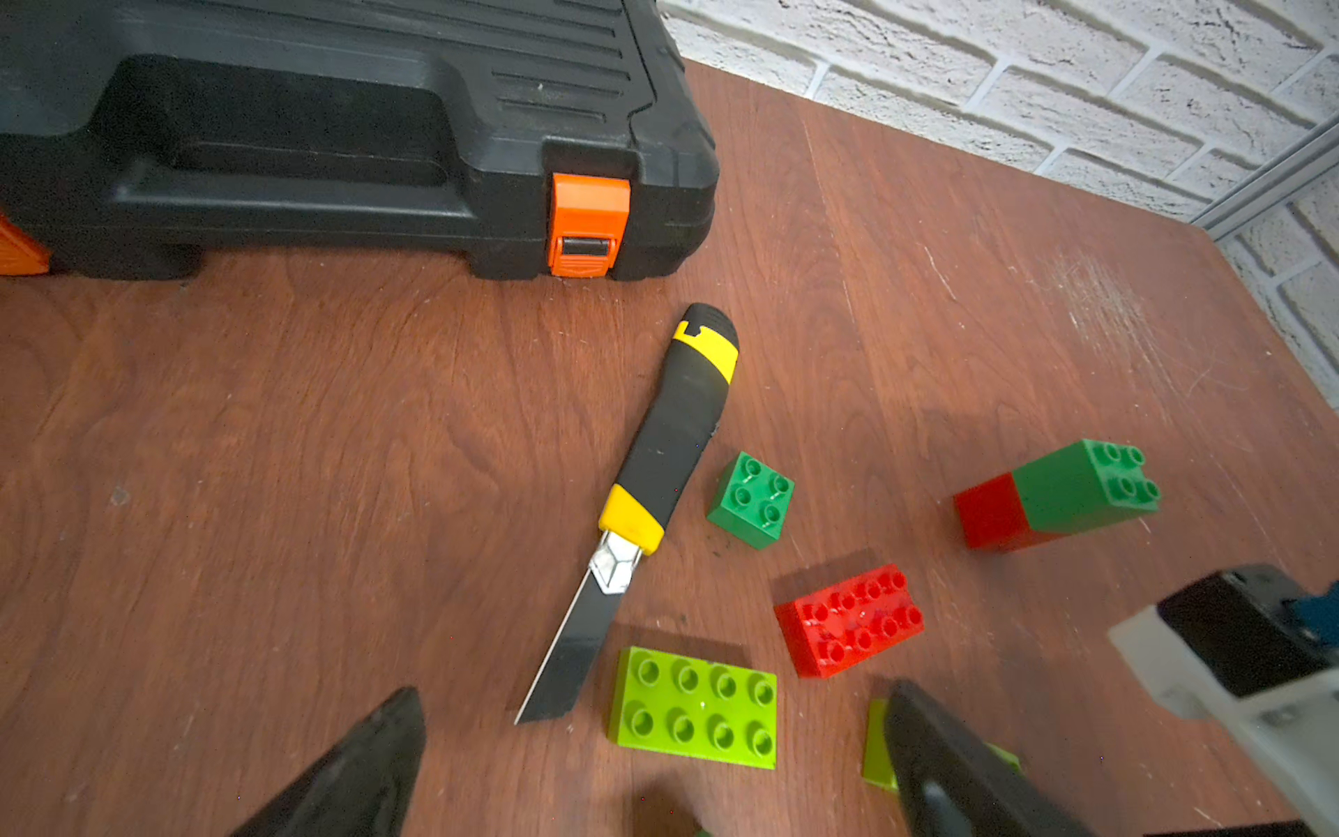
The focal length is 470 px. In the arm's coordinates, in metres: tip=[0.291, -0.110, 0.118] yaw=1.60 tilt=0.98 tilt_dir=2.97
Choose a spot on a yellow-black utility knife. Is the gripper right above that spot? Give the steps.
Yellow-black utility knife: pixel (662, 463)
Going straight down, the gripper lands at: (584, 697)
Gap right in the image ≈ 0.029 m
Gap up in the image ≈ 0.091 m
Image right, in the arm's axes = (cos(yaw), sin(yaw)) = (cos(1.60), sin(1.60)) = (-0.029, 1.000)
Image up, in the arm's axes = (-sin(yaw), cos(yaw)) = (-1.000, -0.029)
Move = gap right × image right + gap up × image up = 0.029 × (-0.029, 1.000) + 0.091 × (-1.000, -0.029) = (-0.092, 0.026) m
Target = tip + move = (0.291, -0.110) + (-0.092, 0.026) = (0.199, -0.084) m
Length of the move = √((-0.092)² + 0.026²) = 0.096 m
Lined up (within 0.02 m)? 0.096 ≥ 0.02, so no
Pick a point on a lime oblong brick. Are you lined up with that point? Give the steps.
Lime oblong brick: pixel (694, 706)
Going straight down, the gripper lands at: (584, 697)
Gap right in the image ≈ 0.039 m
Gap up in the image ≈ -0.003 m
Image right, in the arm's axes = (cos(yaw), sin(yaw)) = (cos(1.60), sin(1.60)) = (-0.029, 1.000)
Image up, in the arm's axes = (-sin(yaw), cos(yaw)) = (-1.000, -0.029)
Move = gap right × image right + gap up × image up = 0.039 × (-0.029, 1.000) + (-0.003) × (-1.000, -0.029) = (0.002, 0.039) m
Target = tip + move = (0.291, -0.110) + (0.002, 0.039) = (0.293, -0.071) m
Length of the move = √(0.002² + 0.039²) = 0.039 m
Lined up (within 0.02 m)? 0.039 ≥ 0.02, so no
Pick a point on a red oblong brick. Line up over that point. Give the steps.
Red oblong brick: pixel (849, 621)
Going straight down, the gripper lands at: (584, 697)
Gap right in the image ≈ 0.118 m
Gap up in the image ≈ 0.028 m
Image right, in the arm's axes = (cos(yaw), sin(yaw)) = (cos(1.60), sin(1.60)) = (-0.029, 1.000)
Image up, in the arm's axes = (-sin(yaw), cos(yaw)) = (-1.000, -0.029)
Move = gap right × image right + gap up × image up = 0.118 × (-0.029, 1.000) + 0.028 × (-1.000, -0.029) = (-0.031, 0.117) m
Target = tip + move = (0.291, -0.110) + (-0.031, 0.117) = (0.260, 0.007) m
Length of the move = √((-0.031)² + 0.117²) = 0.121 m
Lined up to begin with (within 0.02 m)? 0.121 ≥ 0.02, so no
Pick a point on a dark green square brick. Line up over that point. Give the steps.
Dark green square brick: pixel (752, 500)
Going straight down, the gripper lands at: (584, 697)
Gap right in the image ≈ 0.070 m
Gap up in the image ≈ 0.076 m
Image right, in the arm's axes = (cos(yaw), sin(yaw)) = (cos(1.60), sin(1.60)) = (-0.029, 1.000)
Image up, in the arm's axes = (-sin(yaw), cos(yaw)) = (-1.000, -0.029)
Move = gap right × image right + gap up × image up = 0.070 × (-0.029, 1.000) + 0.076 × (-1.000, -0.029) = (-0.078, 0.068) m
Target = tip + move = (0.291, -0.110) + (-0.078, 0.068) = (0.213, -0.042) m
Length of the move = √((-0.078)² + 0.068²) = 0.103 m
Lined up to begin with (within 0.02 m)? 0.103 ≥ 0.02, so no
